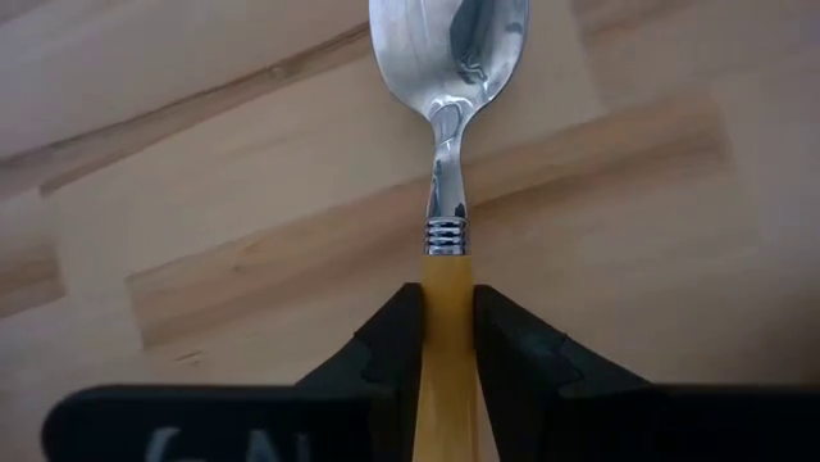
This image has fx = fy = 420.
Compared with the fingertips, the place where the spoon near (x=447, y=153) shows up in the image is higher.
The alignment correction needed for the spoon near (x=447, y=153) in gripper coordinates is 0.1 cm to the left and 3.9 cm up.
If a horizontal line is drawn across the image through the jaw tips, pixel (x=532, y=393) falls below it.
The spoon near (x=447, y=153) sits 4.0 cm from the gripper's fingertips.
